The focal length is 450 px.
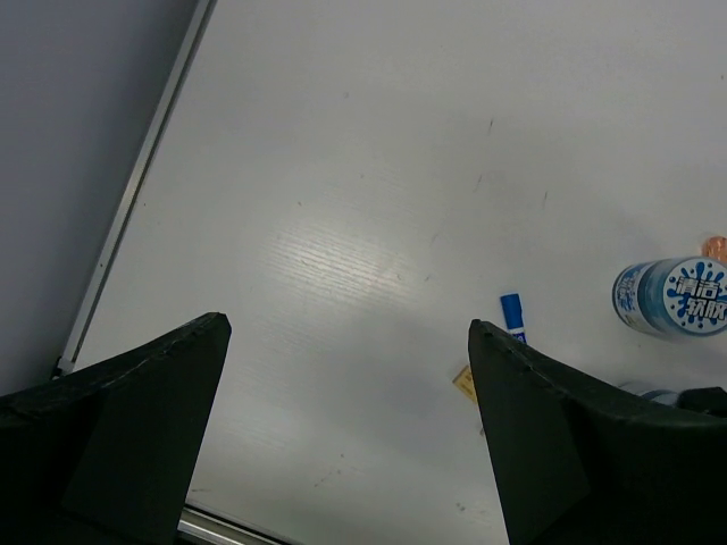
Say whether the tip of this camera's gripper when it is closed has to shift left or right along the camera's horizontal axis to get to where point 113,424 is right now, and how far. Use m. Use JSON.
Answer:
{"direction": "left", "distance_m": 0.041}

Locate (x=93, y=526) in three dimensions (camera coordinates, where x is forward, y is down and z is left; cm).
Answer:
(8.0, 4.5, 4.9)

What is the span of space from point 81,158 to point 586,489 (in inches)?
18.67

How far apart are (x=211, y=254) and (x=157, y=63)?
21.1 cm

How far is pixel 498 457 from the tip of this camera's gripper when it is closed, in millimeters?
61

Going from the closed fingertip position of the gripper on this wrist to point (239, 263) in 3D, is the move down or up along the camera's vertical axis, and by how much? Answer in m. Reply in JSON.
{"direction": "up", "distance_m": 0.029}

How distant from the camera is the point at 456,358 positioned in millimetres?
414

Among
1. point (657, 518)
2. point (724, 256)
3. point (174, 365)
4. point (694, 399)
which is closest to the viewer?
point (657, 518)

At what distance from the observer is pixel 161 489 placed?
104 millimetres

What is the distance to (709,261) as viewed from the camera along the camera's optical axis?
1.132 ft

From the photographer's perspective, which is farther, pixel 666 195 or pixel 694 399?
pixel 666 195

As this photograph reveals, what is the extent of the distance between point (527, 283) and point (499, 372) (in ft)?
1.062

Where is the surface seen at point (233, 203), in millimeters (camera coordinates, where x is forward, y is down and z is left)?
(429, -70, 125)

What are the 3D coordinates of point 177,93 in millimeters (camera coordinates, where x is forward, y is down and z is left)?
(439, -182, 184)

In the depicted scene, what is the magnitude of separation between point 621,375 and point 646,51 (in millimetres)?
311

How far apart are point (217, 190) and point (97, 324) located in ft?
0.568

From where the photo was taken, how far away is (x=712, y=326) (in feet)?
1.121

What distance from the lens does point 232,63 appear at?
0.437 m

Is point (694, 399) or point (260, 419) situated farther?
point (260, 419)

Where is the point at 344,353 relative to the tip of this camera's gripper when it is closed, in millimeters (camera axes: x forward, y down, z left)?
(268, 55, 11)

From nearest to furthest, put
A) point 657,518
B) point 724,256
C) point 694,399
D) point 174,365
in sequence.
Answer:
1. point 657,518
2. point 174,365
3. point 694,399
4. point 724,256

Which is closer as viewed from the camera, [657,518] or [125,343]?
[657,518]

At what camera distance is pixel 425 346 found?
415 millimetres

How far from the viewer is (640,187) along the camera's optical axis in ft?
1.374

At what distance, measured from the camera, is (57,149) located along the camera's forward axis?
38.4 centimetres

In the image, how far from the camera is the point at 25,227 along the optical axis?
1.239ft

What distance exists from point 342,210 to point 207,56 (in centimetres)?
20.6
